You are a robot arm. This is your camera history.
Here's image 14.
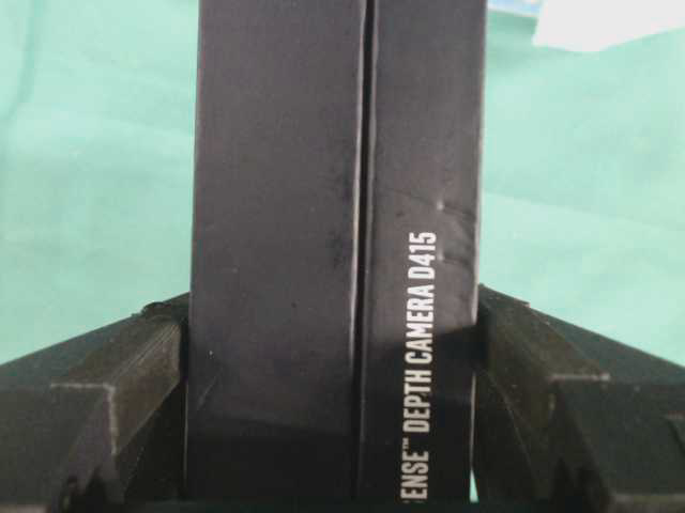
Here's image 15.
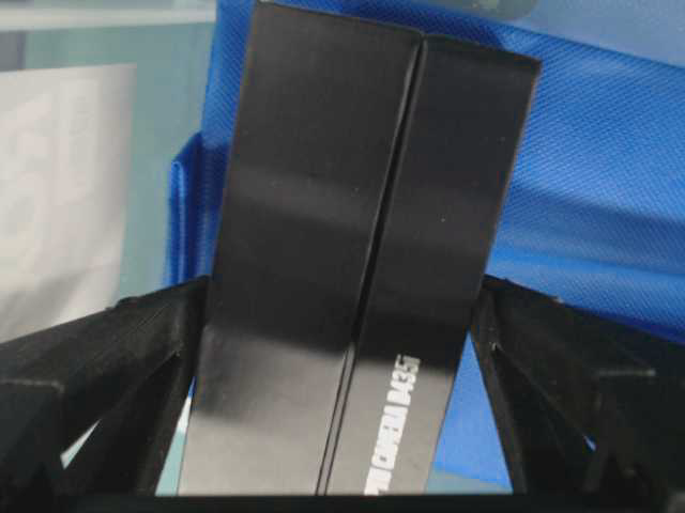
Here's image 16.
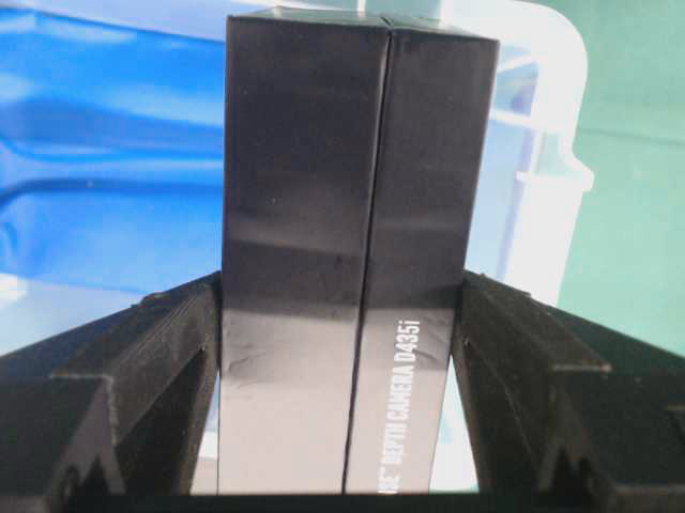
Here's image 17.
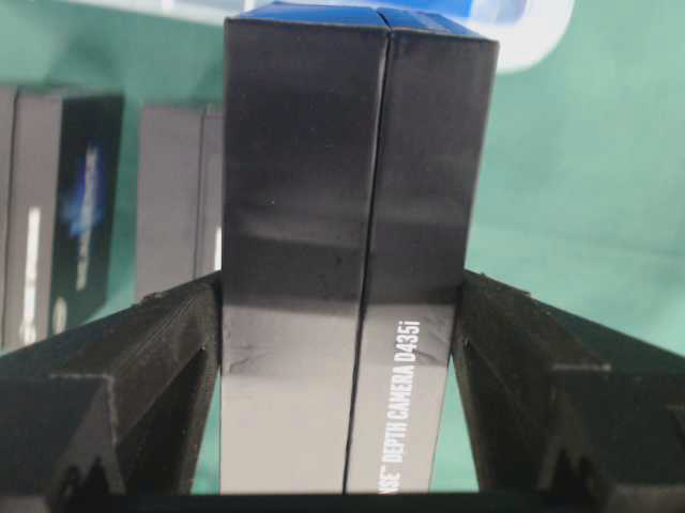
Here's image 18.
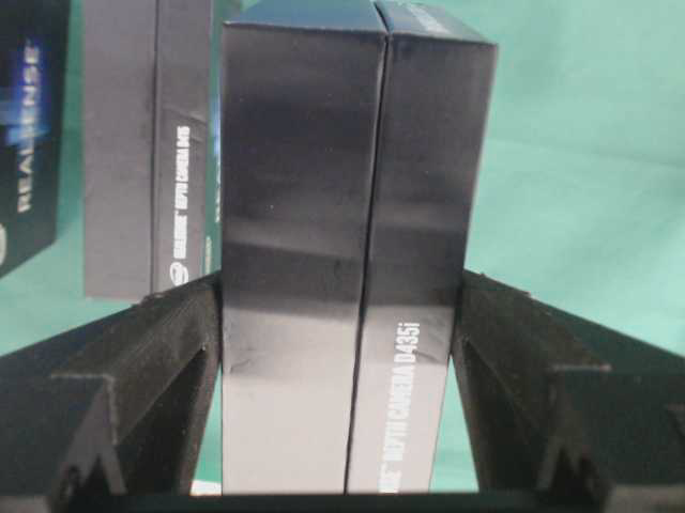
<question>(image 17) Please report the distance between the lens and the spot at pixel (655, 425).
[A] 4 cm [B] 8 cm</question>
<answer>B</answer>
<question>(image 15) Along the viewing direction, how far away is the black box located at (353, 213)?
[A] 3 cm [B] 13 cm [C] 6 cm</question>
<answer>B</answer>
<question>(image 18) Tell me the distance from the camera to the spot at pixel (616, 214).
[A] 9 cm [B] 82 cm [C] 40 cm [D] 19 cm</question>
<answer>C</answer>
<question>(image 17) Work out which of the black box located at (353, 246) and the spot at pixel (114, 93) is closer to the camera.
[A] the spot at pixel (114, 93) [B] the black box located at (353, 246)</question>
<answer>B</answer>
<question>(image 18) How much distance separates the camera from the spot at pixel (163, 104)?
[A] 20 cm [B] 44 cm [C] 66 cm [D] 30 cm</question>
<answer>D</answer>
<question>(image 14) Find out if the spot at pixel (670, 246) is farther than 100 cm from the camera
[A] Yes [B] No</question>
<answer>B</answer>
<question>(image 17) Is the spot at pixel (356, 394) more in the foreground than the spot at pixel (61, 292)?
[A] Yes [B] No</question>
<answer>A</answer>
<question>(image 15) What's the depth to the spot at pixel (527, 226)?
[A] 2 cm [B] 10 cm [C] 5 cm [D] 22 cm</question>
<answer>D</answer>
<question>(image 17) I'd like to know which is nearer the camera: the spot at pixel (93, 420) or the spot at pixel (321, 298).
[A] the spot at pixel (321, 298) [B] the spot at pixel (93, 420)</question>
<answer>B</answer>
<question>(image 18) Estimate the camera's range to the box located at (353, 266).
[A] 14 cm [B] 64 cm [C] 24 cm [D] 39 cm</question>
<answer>A</answer>
